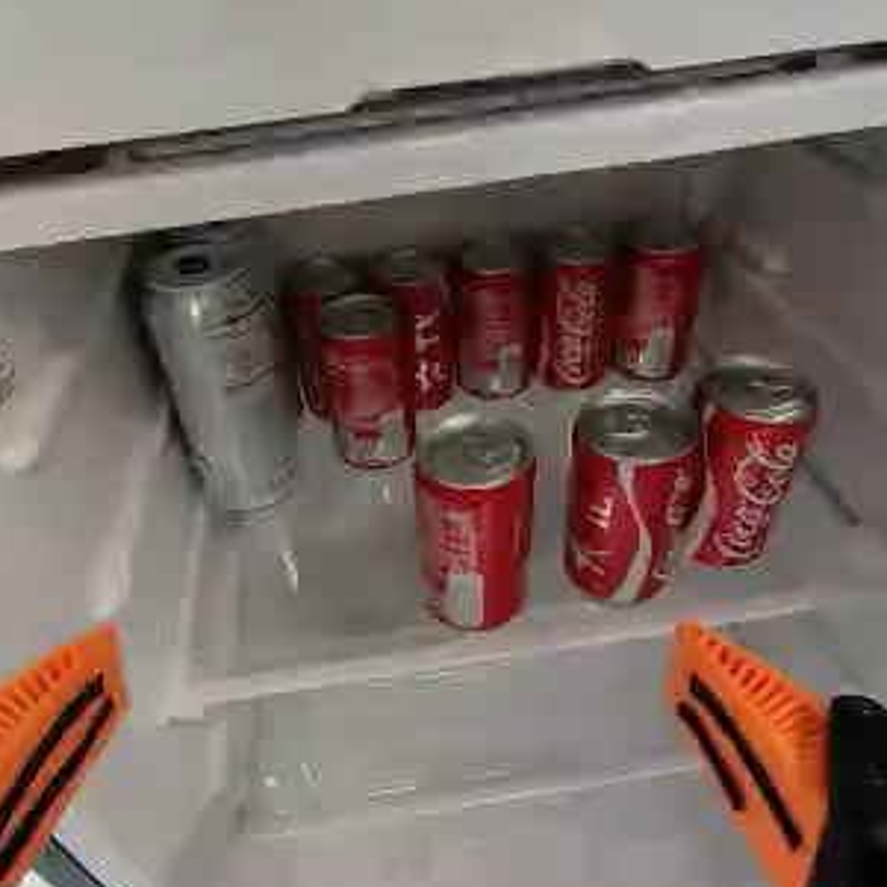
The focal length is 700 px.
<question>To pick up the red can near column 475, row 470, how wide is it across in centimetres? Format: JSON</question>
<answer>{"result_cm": 5.2}</answer>
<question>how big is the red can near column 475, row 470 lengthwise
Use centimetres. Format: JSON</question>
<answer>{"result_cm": 10.9}</answer>
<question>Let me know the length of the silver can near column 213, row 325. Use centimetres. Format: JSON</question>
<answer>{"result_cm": 16.1}</answer>
